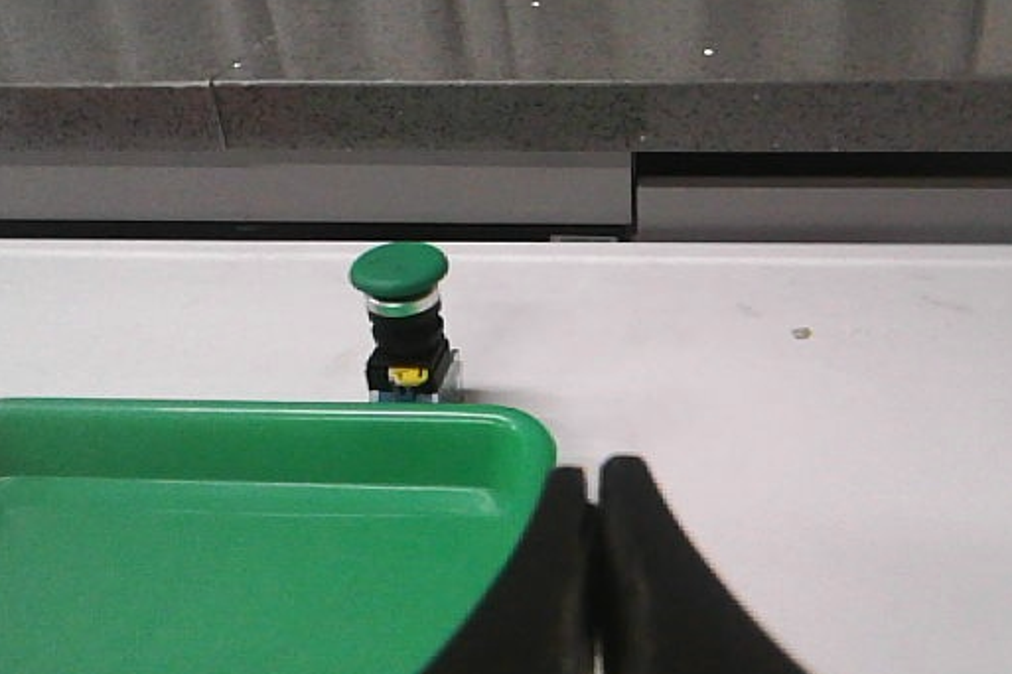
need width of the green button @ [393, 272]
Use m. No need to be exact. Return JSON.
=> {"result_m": 0.04}
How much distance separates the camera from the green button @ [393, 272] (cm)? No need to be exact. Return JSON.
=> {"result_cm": 37}
